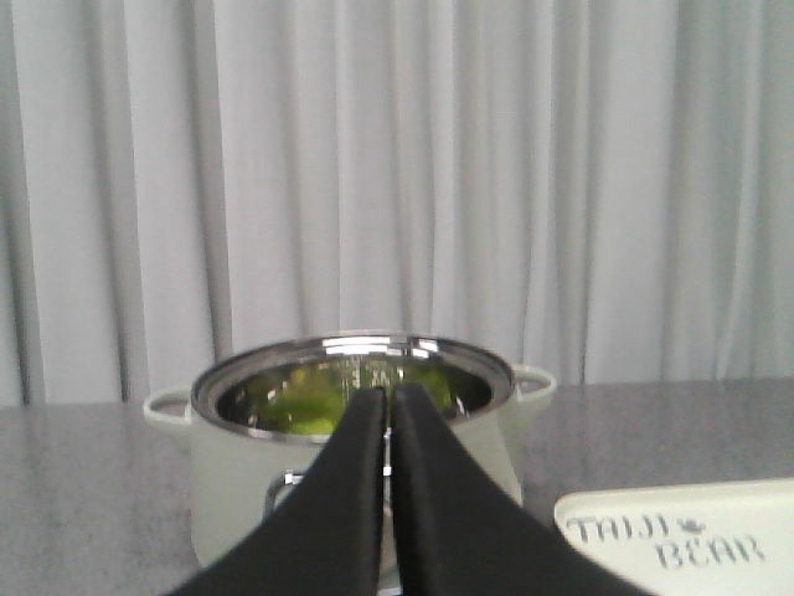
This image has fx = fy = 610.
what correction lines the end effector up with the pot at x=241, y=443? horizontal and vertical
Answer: 7.9cm to the left; 15.4cm down
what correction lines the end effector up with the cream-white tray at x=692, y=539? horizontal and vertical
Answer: 23.6cm to the right; 28.3cm down
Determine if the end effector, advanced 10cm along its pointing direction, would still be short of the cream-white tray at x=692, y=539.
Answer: yes
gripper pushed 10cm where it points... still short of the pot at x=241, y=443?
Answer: yes
